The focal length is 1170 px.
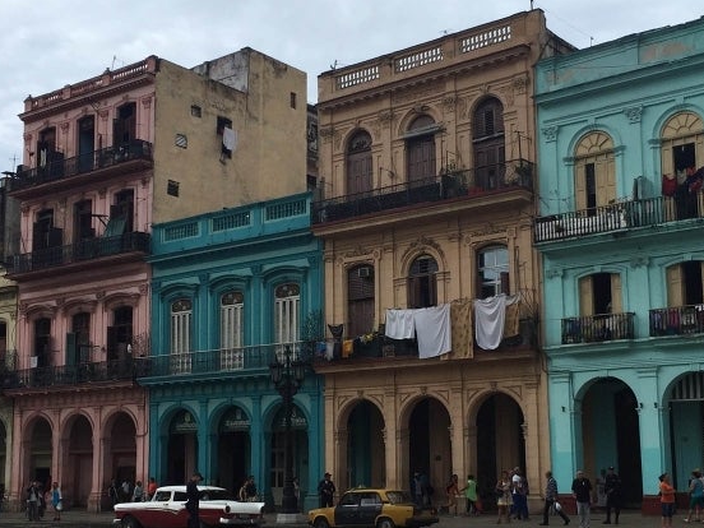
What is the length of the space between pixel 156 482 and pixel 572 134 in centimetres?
1771

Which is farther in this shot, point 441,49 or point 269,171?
point 269,171

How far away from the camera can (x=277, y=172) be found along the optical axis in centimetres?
5079

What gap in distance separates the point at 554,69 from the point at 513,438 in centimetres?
1109

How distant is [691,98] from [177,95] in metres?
21.7

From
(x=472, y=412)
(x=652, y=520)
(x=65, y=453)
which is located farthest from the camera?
(x=65, y=453)

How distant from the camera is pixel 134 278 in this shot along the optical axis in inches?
1752

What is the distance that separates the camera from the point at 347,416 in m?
38.2

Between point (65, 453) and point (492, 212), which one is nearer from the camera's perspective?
point (492, 212)

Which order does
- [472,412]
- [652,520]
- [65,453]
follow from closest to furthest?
[652,520], [472,412], [65,453]

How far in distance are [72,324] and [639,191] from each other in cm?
2408

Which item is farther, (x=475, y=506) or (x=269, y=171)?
(x=269, y=171)

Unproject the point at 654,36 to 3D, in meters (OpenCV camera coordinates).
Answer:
(8.51, -6.40, 32.88)

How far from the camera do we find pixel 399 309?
120 ft

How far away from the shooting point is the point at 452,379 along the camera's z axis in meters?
35.2

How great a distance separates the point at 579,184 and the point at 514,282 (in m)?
3.42

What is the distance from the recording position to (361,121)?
39.0 meters

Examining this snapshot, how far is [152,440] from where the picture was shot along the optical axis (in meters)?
42.9

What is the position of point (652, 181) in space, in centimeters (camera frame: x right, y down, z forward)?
(832, -228, 3245)

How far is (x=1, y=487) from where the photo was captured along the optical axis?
139ft

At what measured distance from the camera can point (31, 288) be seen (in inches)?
1888

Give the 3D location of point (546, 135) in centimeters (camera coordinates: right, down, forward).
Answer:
(575, -379, 3460)

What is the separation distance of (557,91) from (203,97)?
18.0m
